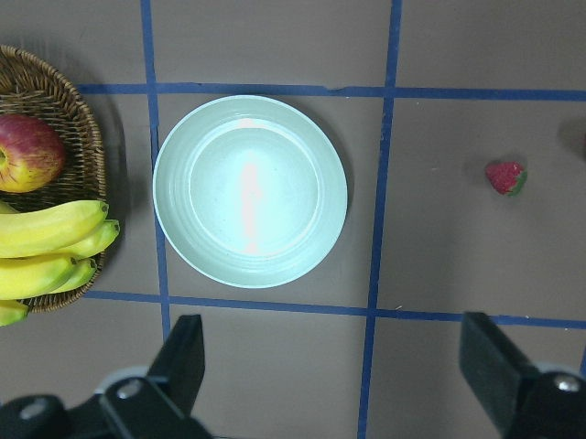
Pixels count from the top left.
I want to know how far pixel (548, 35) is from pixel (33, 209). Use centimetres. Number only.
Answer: 55.2
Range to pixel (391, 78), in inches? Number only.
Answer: 16.2
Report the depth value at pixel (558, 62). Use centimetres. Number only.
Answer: 39.6
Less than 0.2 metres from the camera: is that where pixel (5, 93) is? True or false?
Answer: False.
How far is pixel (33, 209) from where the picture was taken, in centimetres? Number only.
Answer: 47.2
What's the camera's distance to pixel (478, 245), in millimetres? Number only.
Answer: 446
